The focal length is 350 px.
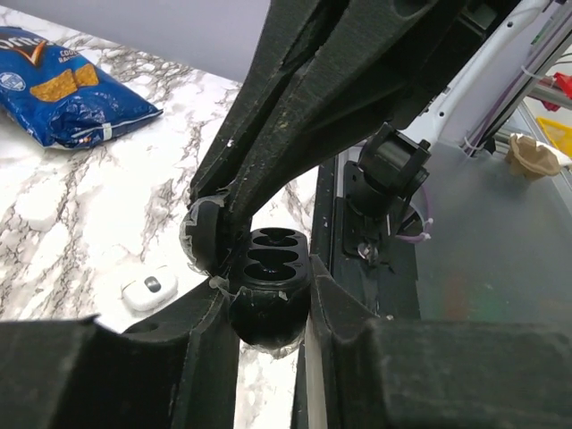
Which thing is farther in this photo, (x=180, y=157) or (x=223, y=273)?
(x=180, y=157)

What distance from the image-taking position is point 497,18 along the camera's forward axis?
10.4 cm

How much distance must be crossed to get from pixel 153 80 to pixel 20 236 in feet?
1.177

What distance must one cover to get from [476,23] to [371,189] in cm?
39.8

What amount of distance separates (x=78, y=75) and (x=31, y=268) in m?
0.306

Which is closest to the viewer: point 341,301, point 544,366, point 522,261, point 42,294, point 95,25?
point 544,366

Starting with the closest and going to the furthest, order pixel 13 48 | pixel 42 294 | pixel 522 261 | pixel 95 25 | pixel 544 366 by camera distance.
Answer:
1. pixel 544 366
2. pixel 42 294
3. pixel 13 48
4. pixel 522 261
5. pixel 95 25

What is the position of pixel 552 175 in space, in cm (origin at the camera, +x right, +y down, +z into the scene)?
(54.7, -8.9, 71.6)

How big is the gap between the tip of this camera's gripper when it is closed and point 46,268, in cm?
33.0

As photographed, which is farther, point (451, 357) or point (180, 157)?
point (180, 157)

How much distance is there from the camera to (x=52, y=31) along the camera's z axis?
0.621m

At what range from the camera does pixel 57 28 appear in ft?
2.076

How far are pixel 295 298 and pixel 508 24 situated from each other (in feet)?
1.398

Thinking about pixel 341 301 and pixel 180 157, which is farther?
pixel 180 157

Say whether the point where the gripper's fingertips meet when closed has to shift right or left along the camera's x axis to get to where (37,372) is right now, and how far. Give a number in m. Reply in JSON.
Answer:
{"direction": "left", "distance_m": 0.016}

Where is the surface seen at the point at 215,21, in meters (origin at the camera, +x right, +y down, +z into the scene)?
(-0.135, -0.367, 0.644)

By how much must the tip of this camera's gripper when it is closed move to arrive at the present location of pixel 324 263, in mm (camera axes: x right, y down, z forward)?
(55, 41, 320)

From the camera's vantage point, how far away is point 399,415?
2.9cm

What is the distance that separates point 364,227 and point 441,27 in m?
0.426

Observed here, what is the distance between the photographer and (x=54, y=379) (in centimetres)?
3.3

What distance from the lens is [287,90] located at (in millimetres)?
95

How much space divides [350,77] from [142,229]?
0.390 m

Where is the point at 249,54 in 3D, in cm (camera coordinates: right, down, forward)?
(-7.6, -32.1, 68.2)

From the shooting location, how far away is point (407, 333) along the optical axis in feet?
0.109

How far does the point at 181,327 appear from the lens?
0.075 meters

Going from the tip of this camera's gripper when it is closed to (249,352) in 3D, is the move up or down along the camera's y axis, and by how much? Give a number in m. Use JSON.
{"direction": "down", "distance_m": 0.123}

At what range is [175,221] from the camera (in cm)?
44.5
